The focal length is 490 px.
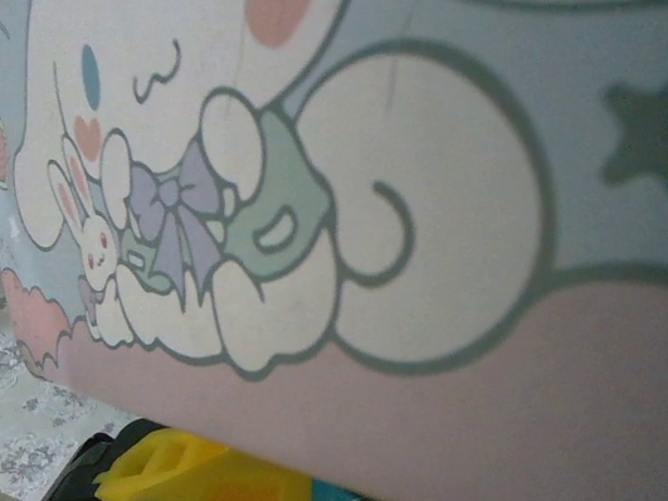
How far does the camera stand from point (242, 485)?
6.8 cm

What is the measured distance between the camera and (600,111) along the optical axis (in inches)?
1.55

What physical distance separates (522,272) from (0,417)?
618 millimetres

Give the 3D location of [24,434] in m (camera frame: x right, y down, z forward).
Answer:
(-0.323, 0.193, 0.524)

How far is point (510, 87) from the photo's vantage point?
0.043 m

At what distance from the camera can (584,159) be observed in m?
0.041

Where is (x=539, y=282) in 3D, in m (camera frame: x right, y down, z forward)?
(0.019, 0.003, 0.043)

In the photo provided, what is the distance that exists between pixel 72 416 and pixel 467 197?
2.017 feet

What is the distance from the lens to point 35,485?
1.712ft

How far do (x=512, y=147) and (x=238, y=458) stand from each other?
0.062 m

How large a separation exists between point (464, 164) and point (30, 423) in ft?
2.022

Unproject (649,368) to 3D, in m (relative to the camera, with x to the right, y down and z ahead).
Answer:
(0.026, 0.010, 0.039)

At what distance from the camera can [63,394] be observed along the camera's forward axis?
548 mm

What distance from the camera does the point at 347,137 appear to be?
5.3cm

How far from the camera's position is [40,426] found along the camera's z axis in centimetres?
53.3

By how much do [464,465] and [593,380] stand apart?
1.6cm

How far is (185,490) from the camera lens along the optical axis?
0.224ft
